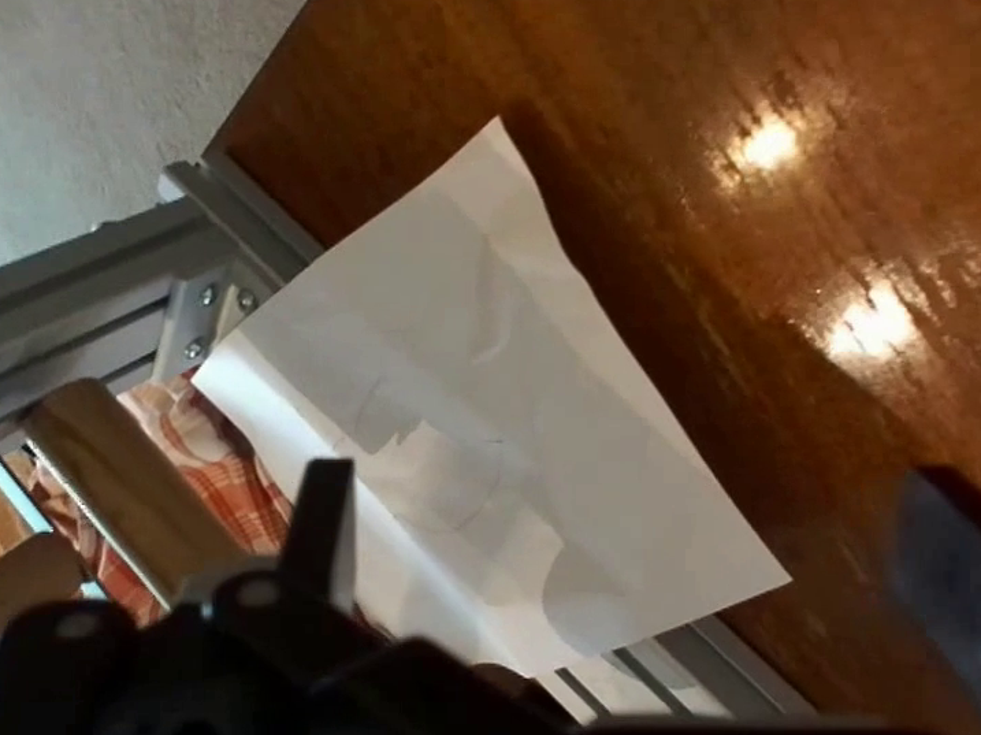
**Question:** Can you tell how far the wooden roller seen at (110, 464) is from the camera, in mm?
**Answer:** 411 millimetres.

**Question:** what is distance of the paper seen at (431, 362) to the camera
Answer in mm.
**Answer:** It's about 451 millimetres away.

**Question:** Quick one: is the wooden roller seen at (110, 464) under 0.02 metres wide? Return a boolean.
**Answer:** false

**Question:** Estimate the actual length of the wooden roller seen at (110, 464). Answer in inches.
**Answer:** That's around 3.9 inches.

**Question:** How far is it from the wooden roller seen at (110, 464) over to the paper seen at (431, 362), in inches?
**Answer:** The distance is about 5.7 inches.

